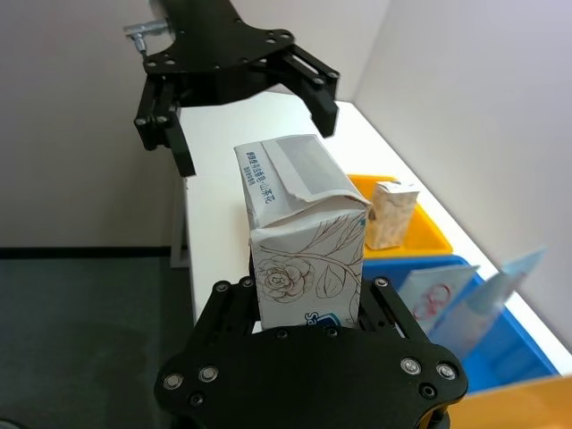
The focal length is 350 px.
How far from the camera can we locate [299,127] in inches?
31.78

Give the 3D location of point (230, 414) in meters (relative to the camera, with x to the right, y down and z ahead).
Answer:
(-0.015, 0.054, 0.093)

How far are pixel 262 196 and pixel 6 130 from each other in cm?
111.6

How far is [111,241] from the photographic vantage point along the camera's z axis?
1.257m

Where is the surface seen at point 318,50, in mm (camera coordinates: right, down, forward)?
(83, -431, 927)

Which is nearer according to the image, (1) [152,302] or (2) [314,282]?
(2) [314,282]

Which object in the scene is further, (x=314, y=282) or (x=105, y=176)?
(x=105, y=176)

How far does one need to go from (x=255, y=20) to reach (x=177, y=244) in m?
0.775

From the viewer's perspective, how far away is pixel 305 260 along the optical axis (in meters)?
0.118

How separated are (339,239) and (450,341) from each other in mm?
319

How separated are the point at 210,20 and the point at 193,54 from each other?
4.0 centimetres

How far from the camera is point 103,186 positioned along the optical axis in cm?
109.9

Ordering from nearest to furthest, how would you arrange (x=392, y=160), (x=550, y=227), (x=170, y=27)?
(x=170, y=27) → (x=550, y=227) → (x=392, y=160)

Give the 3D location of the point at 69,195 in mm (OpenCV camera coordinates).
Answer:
(-686, -55, 1094)

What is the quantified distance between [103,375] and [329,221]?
1.096 metres

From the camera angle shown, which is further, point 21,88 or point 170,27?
point 21,88

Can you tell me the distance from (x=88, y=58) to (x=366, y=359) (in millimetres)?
1001

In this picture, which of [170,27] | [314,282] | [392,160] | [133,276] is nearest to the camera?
[314,282]

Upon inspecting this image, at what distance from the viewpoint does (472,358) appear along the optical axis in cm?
43.4

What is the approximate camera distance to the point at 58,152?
996 mm

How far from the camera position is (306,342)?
0.377ft

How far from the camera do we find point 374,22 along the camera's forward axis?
0.905 metres

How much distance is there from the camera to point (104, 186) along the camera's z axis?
1.100 m
